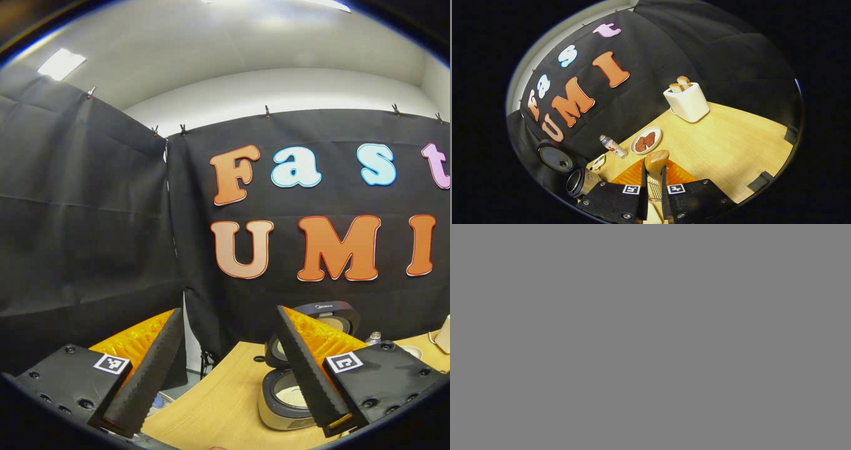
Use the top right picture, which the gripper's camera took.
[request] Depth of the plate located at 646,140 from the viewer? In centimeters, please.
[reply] The plate located at 646,140 sits about 50.9 cm away.
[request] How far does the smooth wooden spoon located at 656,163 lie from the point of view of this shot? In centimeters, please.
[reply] It's roughly 10.4 cm from the lens.
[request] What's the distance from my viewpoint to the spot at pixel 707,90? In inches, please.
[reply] About 27.8 in from the camera.
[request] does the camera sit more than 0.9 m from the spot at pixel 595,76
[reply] no
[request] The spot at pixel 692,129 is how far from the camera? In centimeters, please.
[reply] The depth is 38.7 cm.
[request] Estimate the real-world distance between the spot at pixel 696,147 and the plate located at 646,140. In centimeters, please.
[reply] Approximately 27.6 cm.
